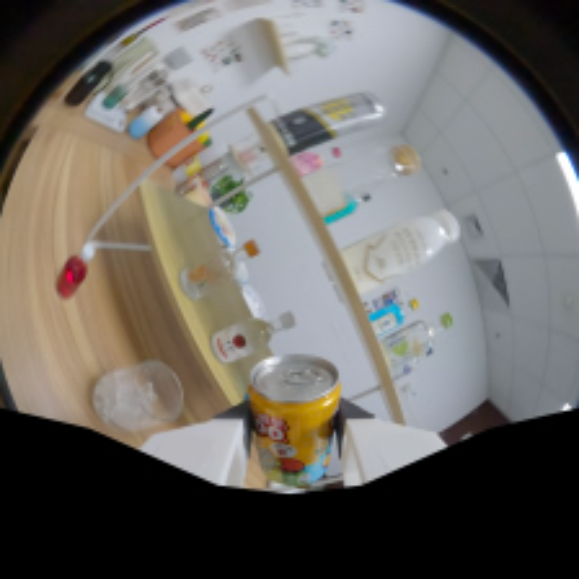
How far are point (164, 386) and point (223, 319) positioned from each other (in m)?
0.128

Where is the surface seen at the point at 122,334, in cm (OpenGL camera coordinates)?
(-26.1, -6.8, -27.7)

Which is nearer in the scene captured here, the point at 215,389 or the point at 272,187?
the point at 215,389

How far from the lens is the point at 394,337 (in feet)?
0.725

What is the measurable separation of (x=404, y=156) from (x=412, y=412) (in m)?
2.715

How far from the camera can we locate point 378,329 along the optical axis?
12.27 inches

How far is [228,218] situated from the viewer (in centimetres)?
206.9

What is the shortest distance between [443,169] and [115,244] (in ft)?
7.833

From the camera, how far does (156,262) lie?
0.725 feet

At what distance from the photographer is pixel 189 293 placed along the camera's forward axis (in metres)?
0.238

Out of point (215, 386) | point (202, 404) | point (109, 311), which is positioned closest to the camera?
point (215, 386)

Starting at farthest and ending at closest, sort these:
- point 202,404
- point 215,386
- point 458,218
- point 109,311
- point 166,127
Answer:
1. point 458,218
2. point 166,127
3. point 202,404
4. point 109,311
5. point 215,386

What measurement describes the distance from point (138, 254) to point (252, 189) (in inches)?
73.38

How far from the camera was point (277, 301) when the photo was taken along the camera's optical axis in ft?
6.843

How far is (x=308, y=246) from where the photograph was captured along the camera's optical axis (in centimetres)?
200.4

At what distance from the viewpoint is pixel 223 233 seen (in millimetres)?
620

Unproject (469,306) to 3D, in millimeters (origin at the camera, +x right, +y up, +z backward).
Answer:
(1926, -163, -1845)

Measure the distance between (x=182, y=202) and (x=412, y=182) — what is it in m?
2.256

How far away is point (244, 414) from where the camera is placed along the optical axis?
0.103 meters

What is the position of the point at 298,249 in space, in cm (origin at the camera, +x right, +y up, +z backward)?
(8.0, 37.7, -201.7)

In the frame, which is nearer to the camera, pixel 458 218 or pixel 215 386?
pixel 215 386

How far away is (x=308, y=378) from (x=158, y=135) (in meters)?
0.820
